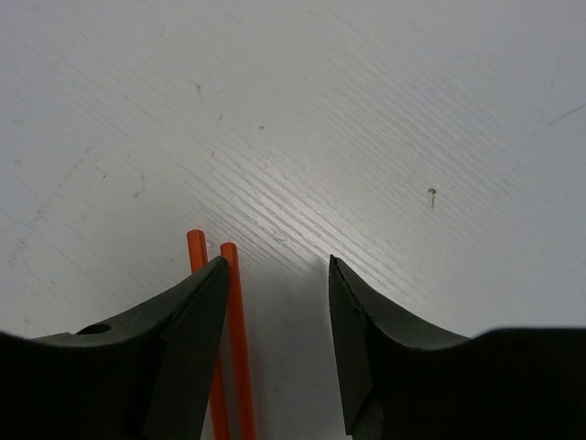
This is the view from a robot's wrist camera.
### Give the depth of the chopsticks near (x=239, y=367) relative to the camera.
The camera is separated from the chopsticks near (x=239, y=367) by 0.156 m.

### Need depth of the point at (x=216, y=295) from the camera.
The photo places the point at (x=216, y=295) at a depth of 0.122 m.

### i need the depth for the point at (x=502, y=138)
Judging by eye, the point at (x=502, y=138) is 0.177 m from the camera.

### From where this photo was taken, how far away is the point at (x=417, y=82)?
The estimated depth of the point at (x=417, y=82) from the camera is 0.180 m.

### Range to the point at (x=170, y=143)?
The point at (x=170, y=143) lies at roughly 0.170 m from the camera.

### am i right that the point at (x=219, y=221) is further from camera than the point at (x=134, y=353)
Write 1 for yes and 0 for no.
1

### From the viewpoint of this shot, is the point at (x=276, y=368) under 0.3 m away? Write 1 for yes and 0 for no.
1

